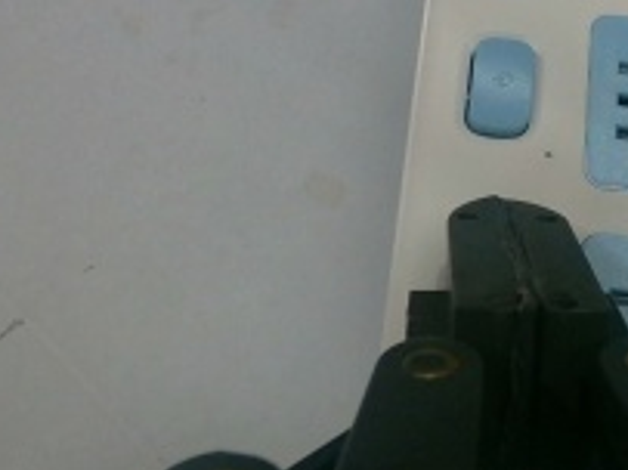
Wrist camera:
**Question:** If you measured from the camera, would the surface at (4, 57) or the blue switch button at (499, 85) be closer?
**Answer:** The blue switch button at (499, 85), I think.

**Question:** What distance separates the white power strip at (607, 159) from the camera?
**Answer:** 11.0 cm or so.

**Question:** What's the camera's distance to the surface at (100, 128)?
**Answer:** Somewhere near 16.2 cm.

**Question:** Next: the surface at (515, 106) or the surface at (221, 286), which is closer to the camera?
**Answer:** That's the surface at (515, 106).

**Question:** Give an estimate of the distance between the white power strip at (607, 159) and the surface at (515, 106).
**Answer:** Best guess: 1.9 cm.

